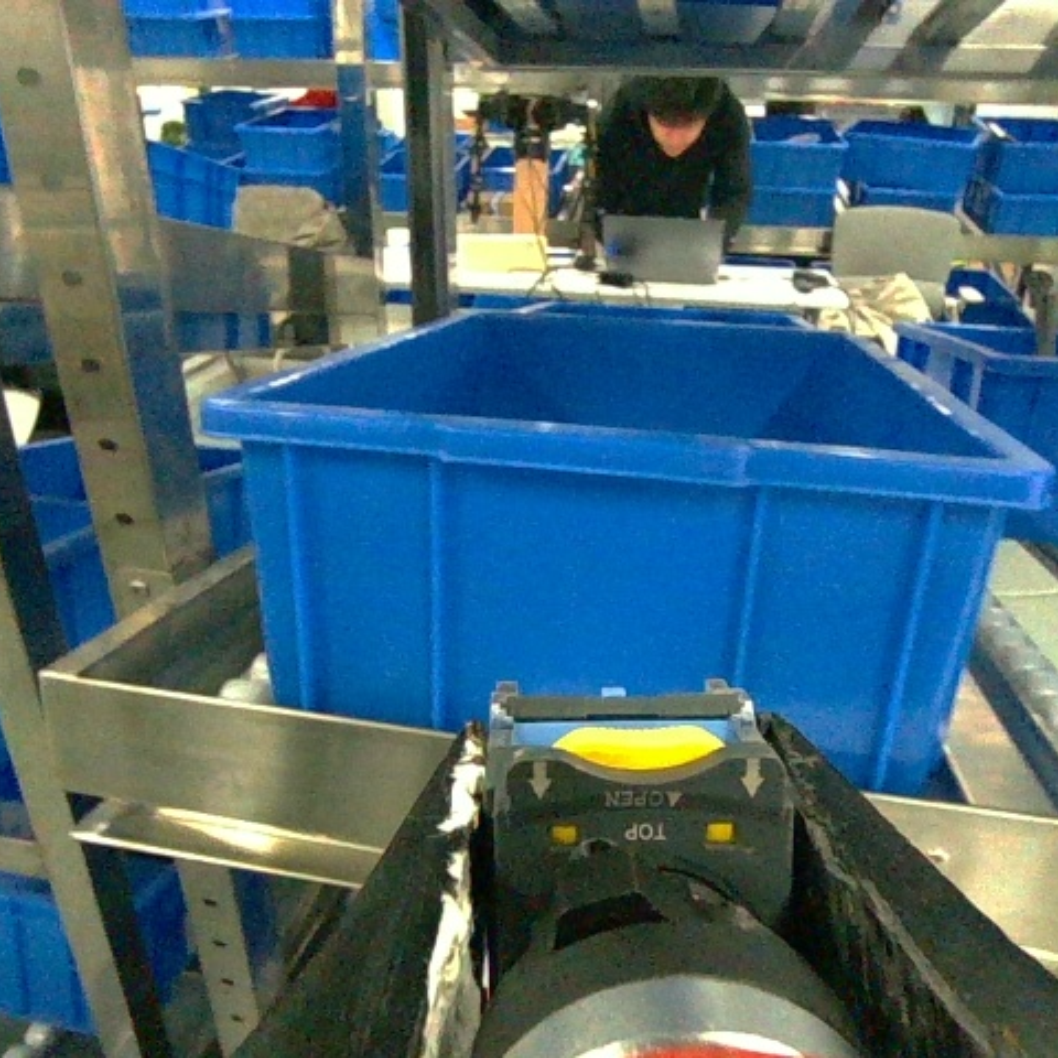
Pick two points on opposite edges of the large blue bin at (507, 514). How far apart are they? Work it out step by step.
Actual span ≈ 32.4 cm
Edge pixels: (248, 479), (984, 579)
Apparent span = √((984 − 248)² + (579 − 479)²) = 743 px
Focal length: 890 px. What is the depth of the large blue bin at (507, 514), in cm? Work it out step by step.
Distance = focal length × actual span ÷ apparent span = 890 × 32.4 ÷ 743 = 38.8 cm
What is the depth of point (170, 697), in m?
0.48
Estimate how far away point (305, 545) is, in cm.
41.3
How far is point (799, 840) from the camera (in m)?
0.08
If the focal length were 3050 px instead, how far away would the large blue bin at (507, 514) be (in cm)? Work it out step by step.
Distance = focal length × actual span ÷ apparent span = 3050 × 32.4 ÷ 743 = 133.0 cm
